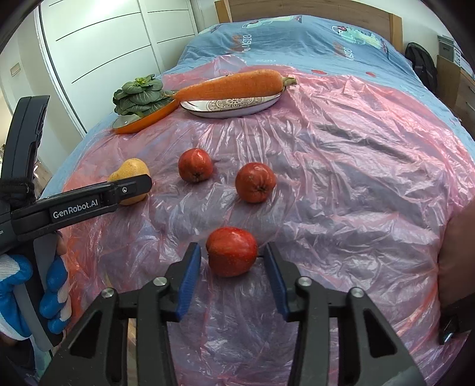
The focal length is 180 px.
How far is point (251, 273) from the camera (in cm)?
11.5
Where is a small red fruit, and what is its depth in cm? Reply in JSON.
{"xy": [195, 165], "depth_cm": 16.4}
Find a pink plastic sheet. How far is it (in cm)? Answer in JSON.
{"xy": [373, 176], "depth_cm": 12.6}
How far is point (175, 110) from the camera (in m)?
0.32
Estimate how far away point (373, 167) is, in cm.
13.0
